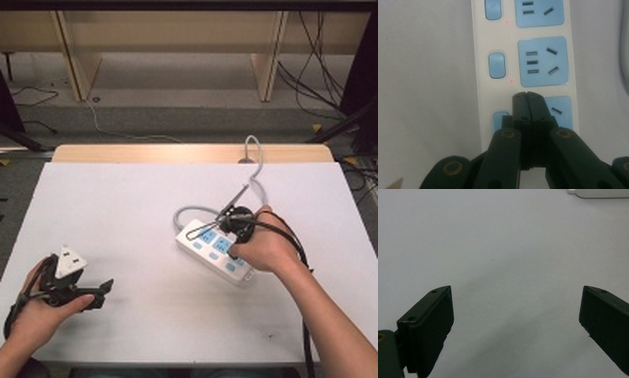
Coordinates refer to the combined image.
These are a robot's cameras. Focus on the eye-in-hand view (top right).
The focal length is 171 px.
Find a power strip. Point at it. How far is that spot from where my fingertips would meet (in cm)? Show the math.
Where the fingertips would meet: pixel (524, 104), depth ≈ 11.2 cm
Power strip: pixel (523, 59), depth ≈ 12.1 cm
Ahead = object depth - fingertip depth = 12.1 - 11.2 = 0.9 cm
Right of the fingertips ≈ 0.0 cm
Down from the fingertips ≈ -3.1 cm
Total distance = sqrt(ahead^2 + right^2 + down^2) = sqrt(0.9^2 + 0.0^2 + (-3.1)^2) = 3.2 cm
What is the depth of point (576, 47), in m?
0.149
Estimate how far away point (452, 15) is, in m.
0.152
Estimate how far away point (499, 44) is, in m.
0.122
